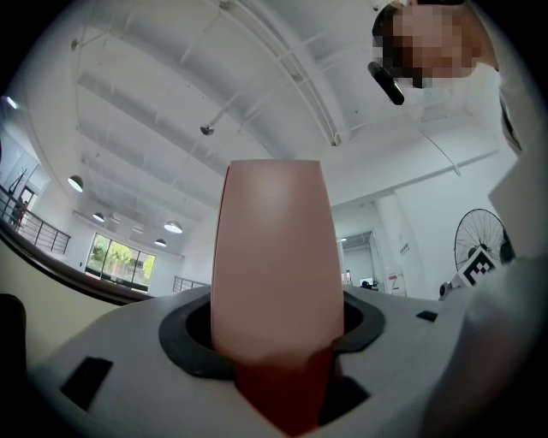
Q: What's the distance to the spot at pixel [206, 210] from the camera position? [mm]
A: 4401 millimetres
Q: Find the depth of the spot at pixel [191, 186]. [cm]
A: 343.8 centimetres
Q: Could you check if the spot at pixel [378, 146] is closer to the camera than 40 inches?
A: Nope
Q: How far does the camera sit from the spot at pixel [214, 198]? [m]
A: 4.022 metres
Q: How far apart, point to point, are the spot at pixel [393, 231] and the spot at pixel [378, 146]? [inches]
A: 60.2 inches
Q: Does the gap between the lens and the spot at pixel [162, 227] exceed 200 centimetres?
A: Yep
